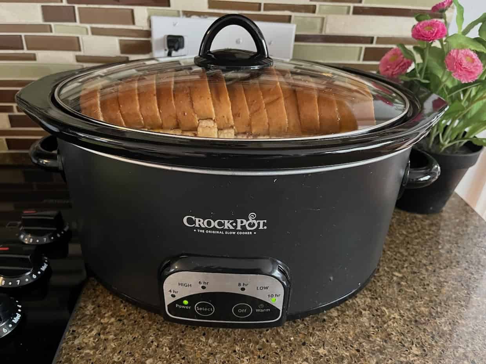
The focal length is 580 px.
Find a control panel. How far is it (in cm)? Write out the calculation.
Pixel: (224, 291)
Edges: (160, 289), (287, 294)
Span in the image = √((287 − 160)² + (294 − 289)²) = 127 px
Real span ≈ 11.2 cm
Depth = focal length × real span / span in the image = 580 × 11.2 / 127 = 51.1 cm
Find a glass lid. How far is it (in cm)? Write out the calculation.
Pixel: (232, 98)
Edges: (55, 93), (407, 103)
Span in the image = √((407 − 55)² + (103 − 93)²) = 352 px
Real span ≈ 32.3 cm
Depth = focal length × real span / span in the image = 580 × 32.3 / 352 = 53.2 cm
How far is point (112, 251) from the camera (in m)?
0.53
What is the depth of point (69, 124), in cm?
46.6
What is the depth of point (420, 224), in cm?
72.0
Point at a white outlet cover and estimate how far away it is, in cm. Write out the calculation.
Pixel: (223, 38)
Edges: (152, 32), (293, 39)
Span in the image = √((293 − 152)² + (39 − 32)²) = 141 px
Real span ≈ 18.3 cm
Depth = focal length × real span / span in the image = 580 × 18.3 / 141 = 75.3 cm
